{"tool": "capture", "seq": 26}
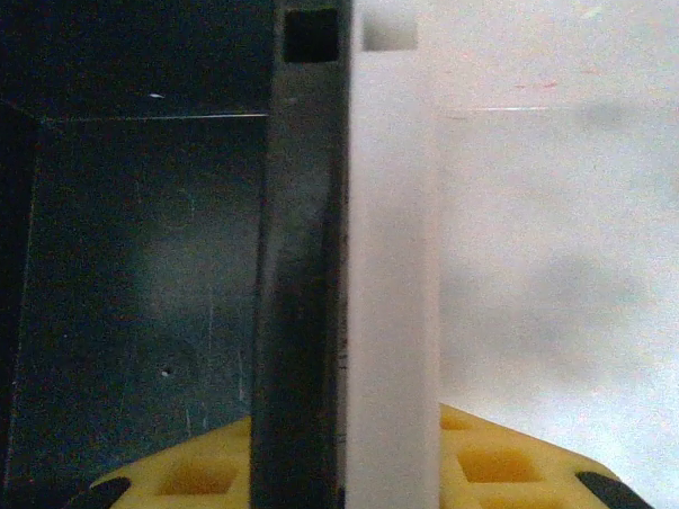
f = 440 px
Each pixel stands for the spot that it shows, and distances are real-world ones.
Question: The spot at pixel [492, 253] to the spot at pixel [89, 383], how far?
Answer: 12.5 centimetres

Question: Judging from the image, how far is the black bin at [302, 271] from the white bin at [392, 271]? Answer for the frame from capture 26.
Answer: 1.1 centimetres

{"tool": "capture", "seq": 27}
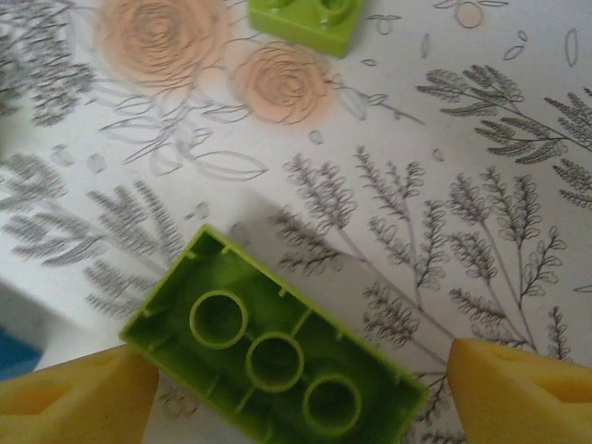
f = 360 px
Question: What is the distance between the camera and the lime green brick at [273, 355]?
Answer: 9.1 centimetres

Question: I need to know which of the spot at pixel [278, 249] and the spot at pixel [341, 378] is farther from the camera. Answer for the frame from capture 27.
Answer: The spot at pixel [278, 249]

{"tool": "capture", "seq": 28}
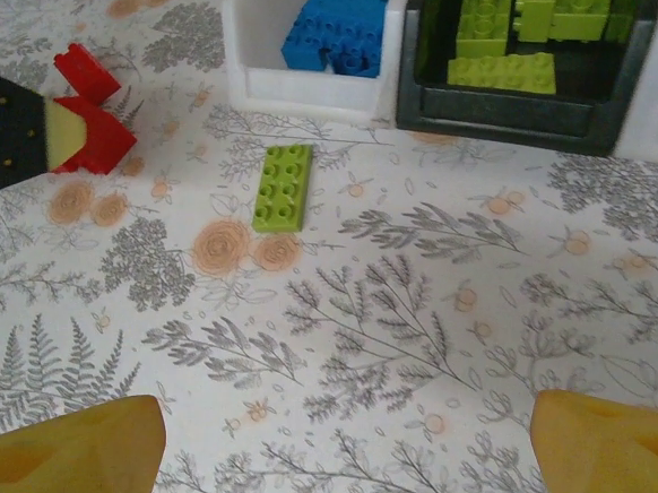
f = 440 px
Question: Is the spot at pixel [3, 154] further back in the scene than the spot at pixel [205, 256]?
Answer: No

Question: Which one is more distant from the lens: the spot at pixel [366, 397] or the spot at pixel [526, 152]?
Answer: The spot at pixel [526, 152]

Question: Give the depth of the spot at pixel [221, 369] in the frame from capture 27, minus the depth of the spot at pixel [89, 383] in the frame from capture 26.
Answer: -4.1 centimetres

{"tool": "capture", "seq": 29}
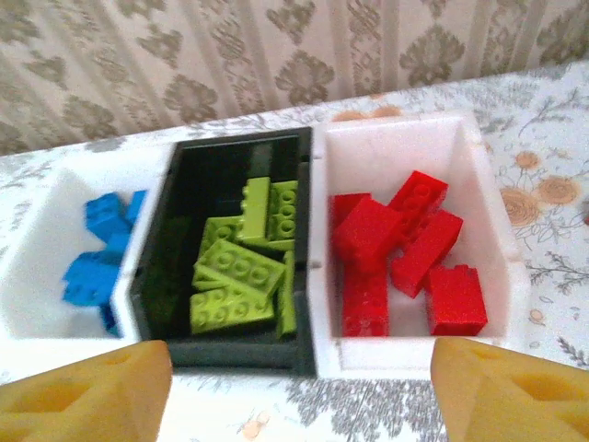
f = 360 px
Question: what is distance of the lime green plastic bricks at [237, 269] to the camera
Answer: 27.9 centimetres

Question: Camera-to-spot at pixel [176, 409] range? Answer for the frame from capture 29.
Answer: 26.5 centimetres

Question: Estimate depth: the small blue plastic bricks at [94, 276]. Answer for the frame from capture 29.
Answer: 27.5 centimetres

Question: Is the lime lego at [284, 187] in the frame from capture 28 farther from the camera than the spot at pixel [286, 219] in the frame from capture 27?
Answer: Yes

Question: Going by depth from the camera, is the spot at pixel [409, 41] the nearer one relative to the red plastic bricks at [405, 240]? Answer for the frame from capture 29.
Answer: No

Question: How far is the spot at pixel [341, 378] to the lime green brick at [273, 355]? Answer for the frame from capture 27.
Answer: 1.9 centimetres

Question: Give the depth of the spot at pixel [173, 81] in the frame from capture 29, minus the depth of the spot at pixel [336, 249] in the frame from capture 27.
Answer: 31.0 centimetres

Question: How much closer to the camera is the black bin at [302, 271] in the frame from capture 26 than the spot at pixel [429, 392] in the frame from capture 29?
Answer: 18.6 centimetres

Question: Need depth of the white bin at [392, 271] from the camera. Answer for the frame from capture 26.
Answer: 5.1 centimetres

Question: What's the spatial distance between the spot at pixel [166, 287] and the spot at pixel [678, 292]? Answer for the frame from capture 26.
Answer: 14.5 centimetres

